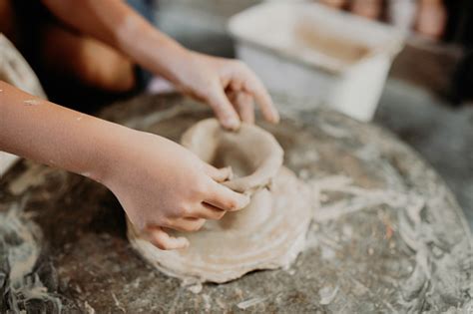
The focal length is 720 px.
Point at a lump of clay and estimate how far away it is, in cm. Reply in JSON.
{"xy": [243, 226], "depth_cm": 77.9}
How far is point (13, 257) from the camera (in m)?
0.761
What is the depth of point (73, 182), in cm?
85.0
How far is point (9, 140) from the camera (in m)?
0.689
